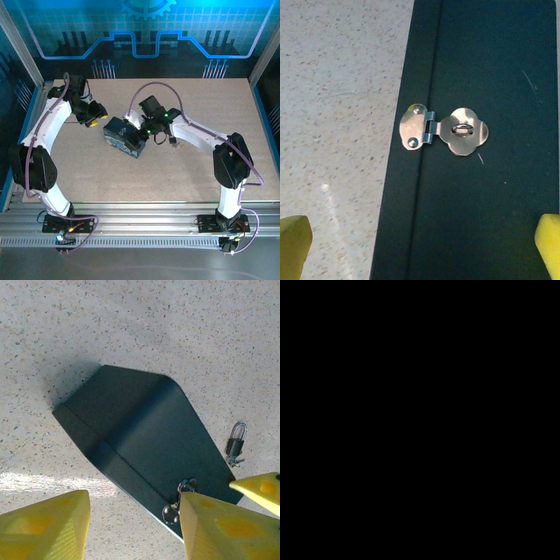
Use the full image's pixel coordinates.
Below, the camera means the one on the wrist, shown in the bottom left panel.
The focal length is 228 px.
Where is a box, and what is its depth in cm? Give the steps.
Pixel: (137, 426)
Edges: (111, 481), (196, 413)
Size in pixels = √((196 - 111)² + (481 - 413)²) = 109 px
True size ≈ 7.5 cm
Distance = focal length · true size / size in pixels = 228 · 7.5 / 109 = 15.7 cm
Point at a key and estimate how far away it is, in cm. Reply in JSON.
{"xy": [237, 462], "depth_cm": 41.7}
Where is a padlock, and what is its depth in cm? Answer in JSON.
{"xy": [236, 443], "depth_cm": 38.5}
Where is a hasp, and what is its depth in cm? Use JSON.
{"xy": [167, 515], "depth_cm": 17.3}
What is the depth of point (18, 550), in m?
0.059
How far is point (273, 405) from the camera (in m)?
0.421
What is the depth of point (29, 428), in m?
0.235
